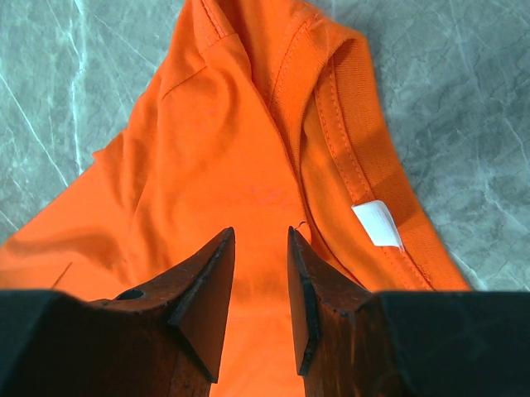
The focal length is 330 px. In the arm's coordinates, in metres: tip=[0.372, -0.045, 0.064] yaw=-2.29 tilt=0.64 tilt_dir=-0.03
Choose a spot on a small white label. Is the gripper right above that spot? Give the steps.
Small white label: at (374, 215)
Going straight down, the gripper lands at: (296, 202)
Error right in the image ≈ 0.043 m
Error up in the image ≈ 0.003 m
Image right, in the arm's axes = (cos(yaw), sin(yaw)) = (cos(-2.29), sin(-2.29)) = (-0.659, -0.752)
Image up, in the arm's axes = (-sin(yaw), cos(yaw)) = (0.752, -0.659)
Move = error right · image right + error up · image up = 0.043 · (-0.659, -0.752) + 0.003 · (0.752, -0.659) = (-0.026, -0.034) m
New position = tip + move = (0.372, -0.045) + (-0.026, -0.034) = (0.346, -0.079) m
Length of the move = √((-0.026)² + (-0.034)²) = 0.043 m
Lined up (within 0.02 m)? 0.043 ≥ 0.02, so no
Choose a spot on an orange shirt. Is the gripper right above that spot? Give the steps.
Orange shirt: at (254, 134)
Going straight down, the gripper lands at: (296, 202)
Error right in the image ≈ -0.023 m
Error up in the image ≈ 0.038 m
Image right, in the arm's axes = (cos(yaw), sin(yaw)) = (cos(-2.29), sin(-2.29)) = (-0.659, -0.752)
Image up, in the arm's axes = (-sin(yaw), cos(yaw)) = (0.752, -0.659)
Move = error right · image right + error up · image up = -0.023 · (-0.659, -0.752) + 0.038 · (0.752, -0.659) = (0.044, -0.008) m
New position = tip + move = (0.372, -0.045) + (0.044, -0.008) = (0.416, -0.053) m
Length of the move = √(0.044² + (-0.008)²) = 0.045 m
Lined up (within 0.02 m)? 0.045 ≥ 0.02, so no
